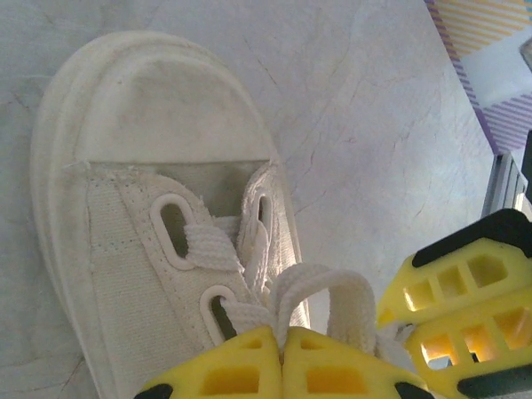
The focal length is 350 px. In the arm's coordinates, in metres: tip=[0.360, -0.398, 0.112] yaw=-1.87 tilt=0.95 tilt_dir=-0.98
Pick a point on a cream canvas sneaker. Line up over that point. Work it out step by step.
Cream canvas sneaker: at (162, 206)
Where the gripper would land: (225, 337)
Gap right in the picture ≈ -0.024 m
Gap up in the picture ≈ 0.041 m
Picture right, in the arm's axes = (cos(yaw), sin(yaw)) = (cos(-1.87), sin(-1.87)) = (-0.295, -0.956)
Picture up, in the arm's axes = (-sin(yaw), cos(yaw)) = (0.956, -0.295)
Move = gap right · picture right + gap up · picture up = -0.024 · (-0.295, -0.956) + 0.041 · (0.956, -0.295) = (0.046, 0.011) m
New position = tip + move = (0.360, -0.398) + (0.046, 0.011) = (0.406, -0.387) m
Distance to move = √(0.046² + 0.011²) = 0.047 m
Lined up before the move (within 0.02 m)? 0.047 ≥ 0.02, so no
